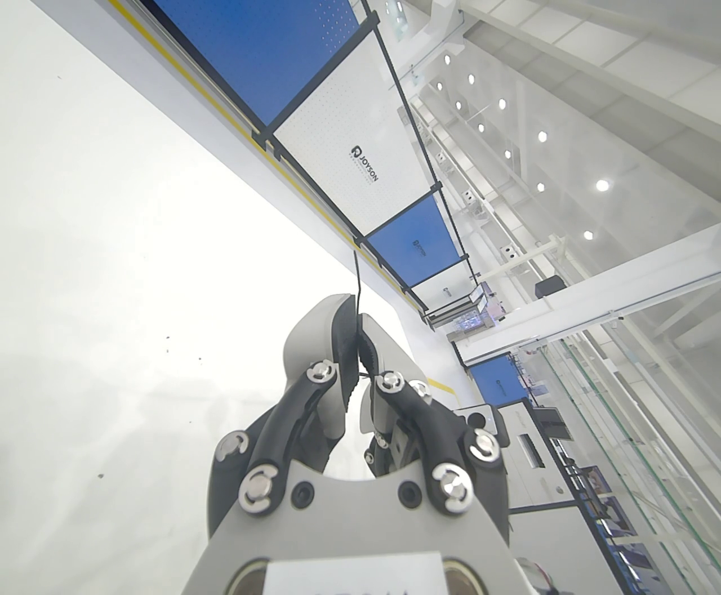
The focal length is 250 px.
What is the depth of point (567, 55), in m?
3.417
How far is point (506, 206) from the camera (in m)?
5.287
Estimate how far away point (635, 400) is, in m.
4.044
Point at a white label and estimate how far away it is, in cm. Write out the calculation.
Position in the image: (401, 573)
Edge pixels: (266, 573), (443, 573)
Span in the image = 443 − 266 = 177 px
Real span ≈ 3.6 cm
Distance = focal length × real span ÷ span in the image = 250 × 3.6 ÷ 177 = 5.1 cm
